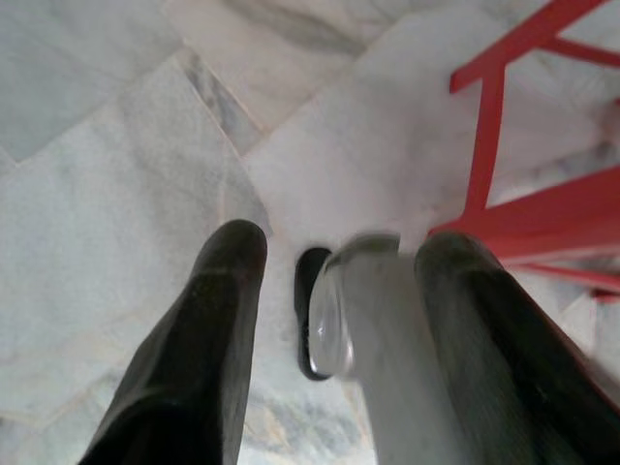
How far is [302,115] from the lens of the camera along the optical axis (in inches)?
25.73

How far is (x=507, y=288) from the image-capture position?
7.3 centimetres

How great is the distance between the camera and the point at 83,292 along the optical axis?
0.623 metres

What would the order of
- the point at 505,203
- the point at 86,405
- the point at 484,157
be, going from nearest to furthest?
the point at 505,203, the point at 484,157, the point at 86,405

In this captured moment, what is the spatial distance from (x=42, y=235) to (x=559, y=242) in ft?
2.342

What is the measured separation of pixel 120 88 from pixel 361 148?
0.406 m

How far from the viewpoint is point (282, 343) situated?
0.626 m

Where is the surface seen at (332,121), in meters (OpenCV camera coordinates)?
(0.035, -0.180, 0.655)

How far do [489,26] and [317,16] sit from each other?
0.991ft

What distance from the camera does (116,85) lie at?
643mm

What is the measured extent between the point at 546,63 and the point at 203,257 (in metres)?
0.800

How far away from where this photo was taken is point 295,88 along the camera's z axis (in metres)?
0.656

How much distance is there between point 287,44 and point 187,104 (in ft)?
0.636

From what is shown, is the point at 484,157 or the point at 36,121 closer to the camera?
the point at 484,157

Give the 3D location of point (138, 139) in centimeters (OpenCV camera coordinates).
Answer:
(-28.1, -14.7, 64.0)

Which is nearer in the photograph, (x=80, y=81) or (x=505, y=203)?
(x=505, y=203)

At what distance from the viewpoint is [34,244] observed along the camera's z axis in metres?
0.626

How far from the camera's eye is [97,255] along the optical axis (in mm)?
628

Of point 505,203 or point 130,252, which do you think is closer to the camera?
point 505,203

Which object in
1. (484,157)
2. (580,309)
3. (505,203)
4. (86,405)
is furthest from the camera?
(580,309)

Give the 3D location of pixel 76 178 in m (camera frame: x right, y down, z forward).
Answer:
(-0.378, -0.083, 0.634)

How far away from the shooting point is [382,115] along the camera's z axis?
0.661 meters

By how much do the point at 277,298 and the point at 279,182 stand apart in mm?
187
